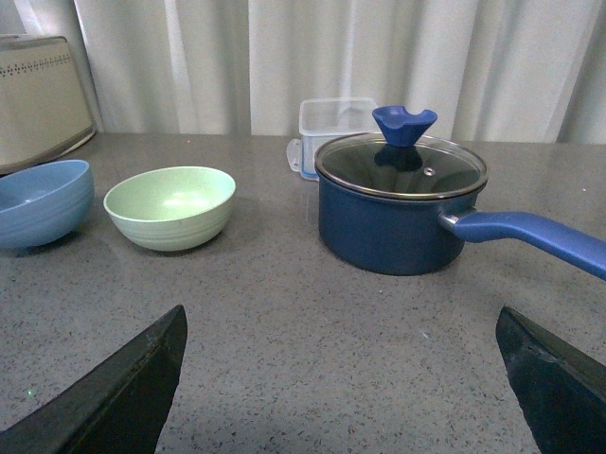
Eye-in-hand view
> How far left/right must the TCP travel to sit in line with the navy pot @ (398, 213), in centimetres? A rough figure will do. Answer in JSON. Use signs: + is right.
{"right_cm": 7}
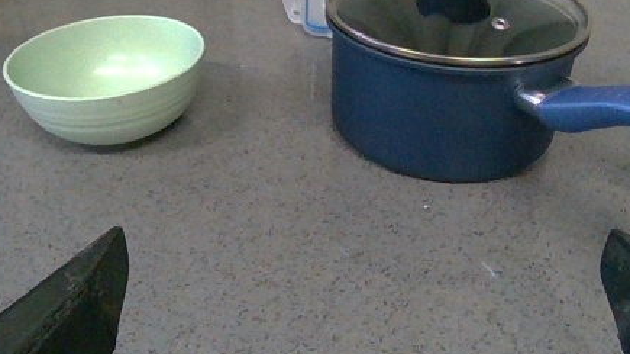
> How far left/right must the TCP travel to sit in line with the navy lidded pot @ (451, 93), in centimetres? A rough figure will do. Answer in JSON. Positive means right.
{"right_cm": 7}
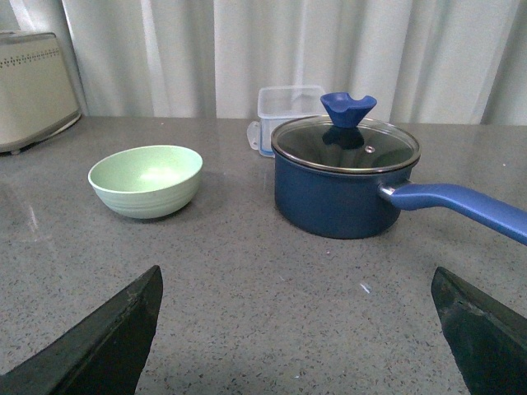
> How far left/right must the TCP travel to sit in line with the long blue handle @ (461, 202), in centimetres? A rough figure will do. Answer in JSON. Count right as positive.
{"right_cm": 15}
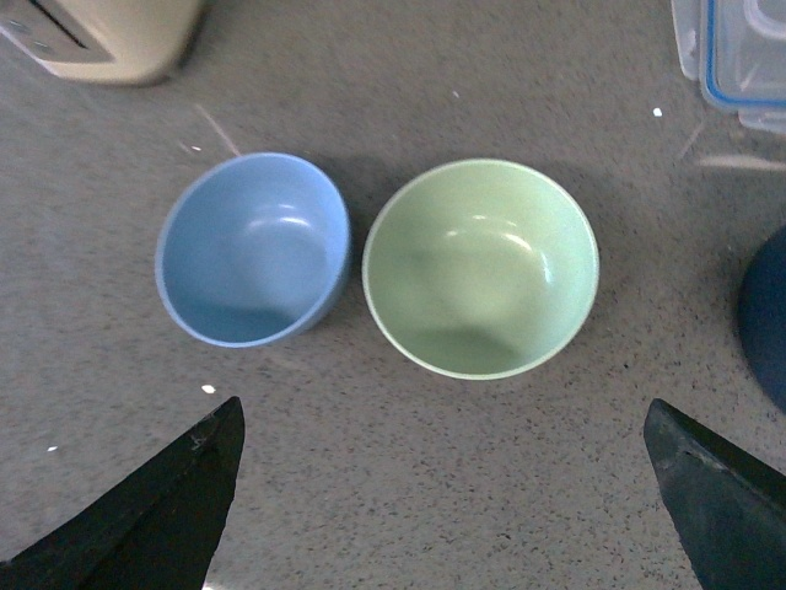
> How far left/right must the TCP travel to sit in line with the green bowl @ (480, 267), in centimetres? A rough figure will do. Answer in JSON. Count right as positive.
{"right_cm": 5}
